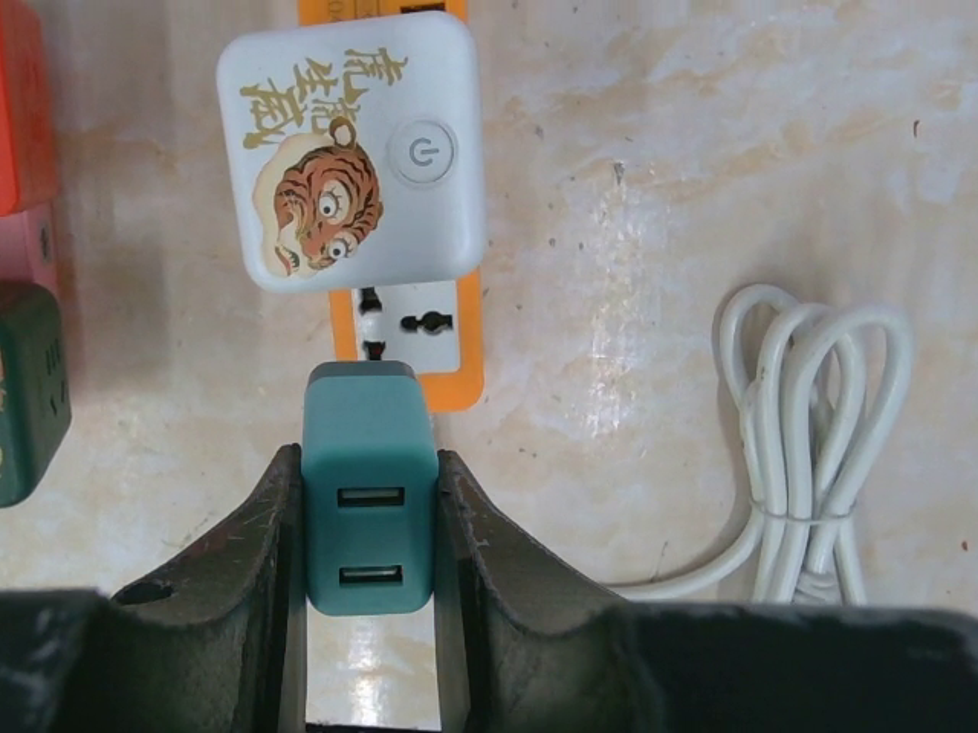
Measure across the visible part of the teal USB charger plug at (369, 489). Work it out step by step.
Physical span ≈ 5.5 cm
Opposite edges: (369, 362), (369, 614)
Span in pixels = 614 − 362 = 252 px
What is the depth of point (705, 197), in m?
0.225
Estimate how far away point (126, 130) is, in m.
0.234
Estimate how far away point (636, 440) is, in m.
0.252
